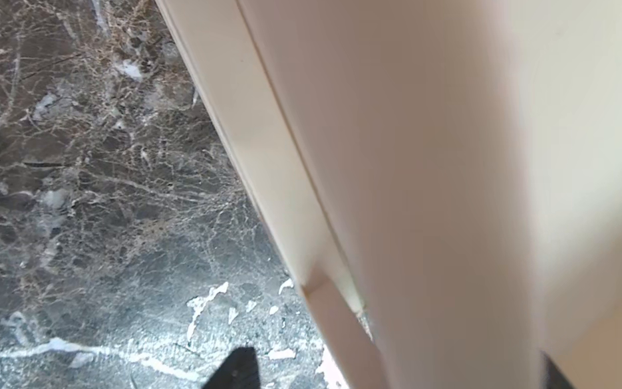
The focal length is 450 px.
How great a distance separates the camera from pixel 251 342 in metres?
0.35

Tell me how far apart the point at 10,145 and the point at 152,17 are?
9.8 centimetres

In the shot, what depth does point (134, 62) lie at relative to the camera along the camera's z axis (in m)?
0.28

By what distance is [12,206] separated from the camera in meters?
0.28

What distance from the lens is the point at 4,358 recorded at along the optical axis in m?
0.31

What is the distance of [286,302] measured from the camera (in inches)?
13.87

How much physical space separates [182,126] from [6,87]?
8.8 cm

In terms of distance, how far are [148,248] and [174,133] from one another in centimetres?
7.0

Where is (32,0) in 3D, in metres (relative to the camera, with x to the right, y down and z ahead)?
(-0.146, -0.099, 0.255)

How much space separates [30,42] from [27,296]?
0.450ft

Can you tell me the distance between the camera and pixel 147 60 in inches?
10.96

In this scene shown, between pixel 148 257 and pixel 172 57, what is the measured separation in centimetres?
12.0

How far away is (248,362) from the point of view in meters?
0.10

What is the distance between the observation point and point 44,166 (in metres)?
0.28

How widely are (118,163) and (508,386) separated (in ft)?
0.86

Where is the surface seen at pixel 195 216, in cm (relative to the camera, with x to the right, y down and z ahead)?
(-7.2, 1.1, 31.5)

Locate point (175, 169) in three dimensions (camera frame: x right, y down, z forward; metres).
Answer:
(-0.083, -0.017, 0.302)

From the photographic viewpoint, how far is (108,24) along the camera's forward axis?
267 millimetres
